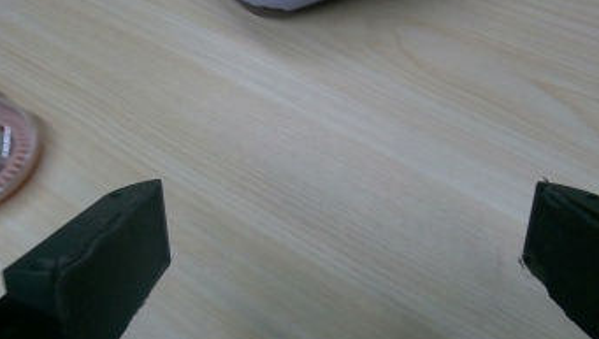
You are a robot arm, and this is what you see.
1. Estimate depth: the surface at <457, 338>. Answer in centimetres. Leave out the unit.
12.0
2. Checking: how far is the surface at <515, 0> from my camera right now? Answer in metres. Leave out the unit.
0.193
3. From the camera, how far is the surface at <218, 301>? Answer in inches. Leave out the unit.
5.1
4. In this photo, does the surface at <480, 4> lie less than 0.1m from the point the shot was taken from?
nope
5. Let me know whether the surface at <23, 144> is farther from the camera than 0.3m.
nope
